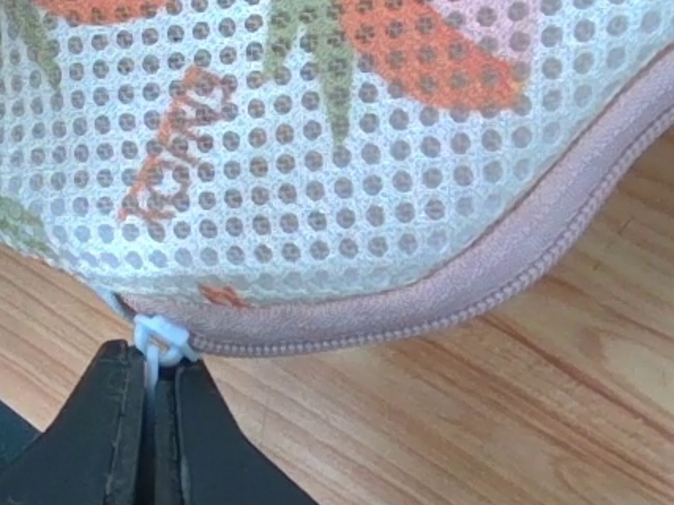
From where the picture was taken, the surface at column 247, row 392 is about 20 centimetres away.
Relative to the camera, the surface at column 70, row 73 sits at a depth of 13 centimetres.
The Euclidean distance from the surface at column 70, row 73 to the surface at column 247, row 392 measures 9 centimetres.
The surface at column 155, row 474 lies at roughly 10 centimetres from the camera.
